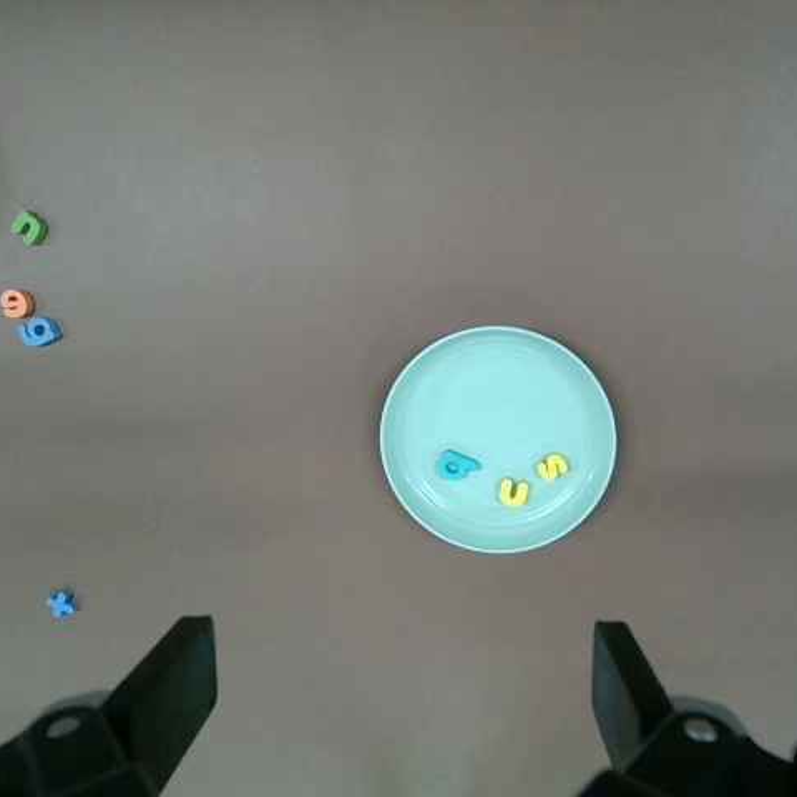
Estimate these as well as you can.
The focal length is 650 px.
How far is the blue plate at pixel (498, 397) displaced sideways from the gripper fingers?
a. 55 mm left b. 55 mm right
b
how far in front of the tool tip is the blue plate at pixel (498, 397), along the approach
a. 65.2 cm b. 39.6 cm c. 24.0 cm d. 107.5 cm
b
